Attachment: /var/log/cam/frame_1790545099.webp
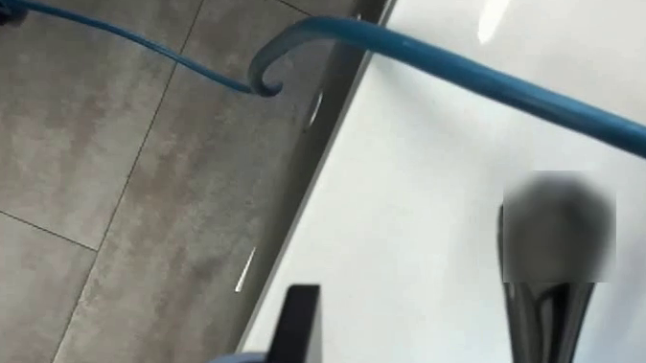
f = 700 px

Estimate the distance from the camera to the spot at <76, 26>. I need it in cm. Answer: The camera is 108.3 cm from the spot at <76, 26>.
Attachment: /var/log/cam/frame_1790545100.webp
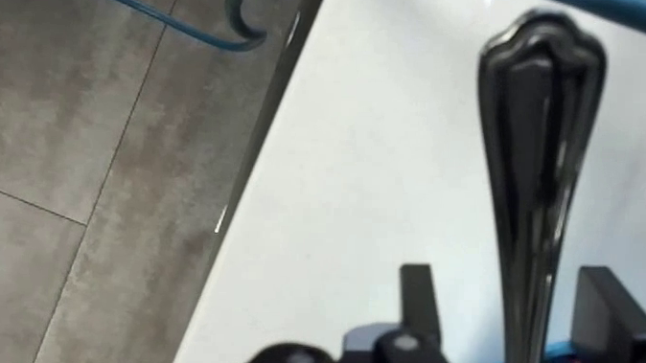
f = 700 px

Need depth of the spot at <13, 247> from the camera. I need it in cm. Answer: Maybe 109.3 cm.
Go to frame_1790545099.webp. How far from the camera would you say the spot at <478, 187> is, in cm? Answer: Maybe 24.0 cm.
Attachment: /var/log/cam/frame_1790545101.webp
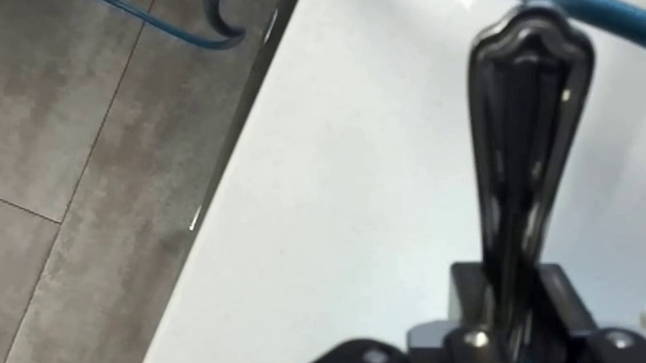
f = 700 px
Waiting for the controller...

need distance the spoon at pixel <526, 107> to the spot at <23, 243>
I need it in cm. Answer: Close to 106.4 cm.
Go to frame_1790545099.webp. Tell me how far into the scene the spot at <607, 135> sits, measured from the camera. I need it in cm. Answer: Roughly 19.2 cm.
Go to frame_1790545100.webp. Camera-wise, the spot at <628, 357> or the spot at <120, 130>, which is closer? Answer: That's the spot at <628, 357>.
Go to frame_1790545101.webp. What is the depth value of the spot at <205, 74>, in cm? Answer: Around 107.9 cm.
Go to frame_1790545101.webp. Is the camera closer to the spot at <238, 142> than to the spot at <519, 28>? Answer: no
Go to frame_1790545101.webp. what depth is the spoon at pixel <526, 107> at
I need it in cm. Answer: 14.2 cm from the camera.
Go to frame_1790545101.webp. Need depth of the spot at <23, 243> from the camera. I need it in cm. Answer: Estimated at 108.2 cm.
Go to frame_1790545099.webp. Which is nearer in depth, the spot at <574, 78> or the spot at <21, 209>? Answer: It looks like the spot at <574, 78> is nearer.
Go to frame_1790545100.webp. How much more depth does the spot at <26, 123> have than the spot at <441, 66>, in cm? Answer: 85.2 cm farther.
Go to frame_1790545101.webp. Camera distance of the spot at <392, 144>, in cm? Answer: That's 22.9 cm.
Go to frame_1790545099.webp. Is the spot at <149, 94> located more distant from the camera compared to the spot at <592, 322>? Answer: yes
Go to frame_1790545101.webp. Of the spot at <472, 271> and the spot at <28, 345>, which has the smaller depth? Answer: The spot at <472, 271> is in front.
